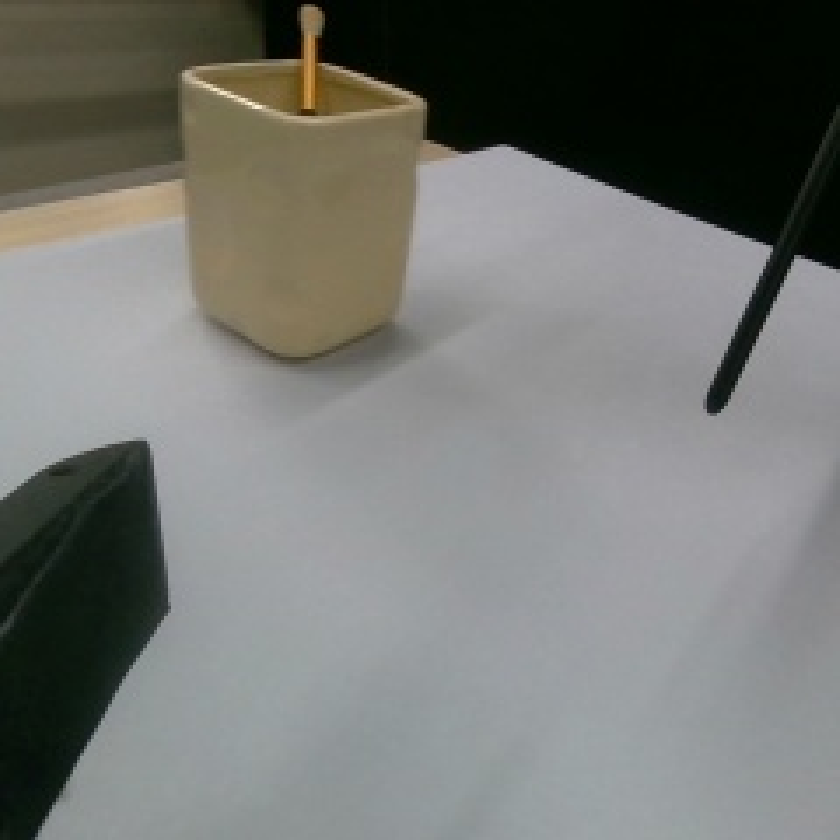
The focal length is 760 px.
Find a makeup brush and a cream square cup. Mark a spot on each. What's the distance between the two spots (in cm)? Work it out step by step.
Makeup brush: pixel (313, 61), depth ≈ 34.7 cm
Cream square cup: pixel (302, 180), depth ≈ 29.1 cm
Offset in the image plane ≈ 7.3 cm
Depth offset = 34.7 - 29.1 = 5.6 cm
Straight-line distance = √(offset in the image plane² + depth offset²) = √(7.3² + 5.6²) = 9.2 cm
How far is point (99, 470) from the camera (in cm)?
8.0
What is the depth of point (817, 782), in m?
0.212
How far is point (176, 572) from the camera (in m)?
0.240
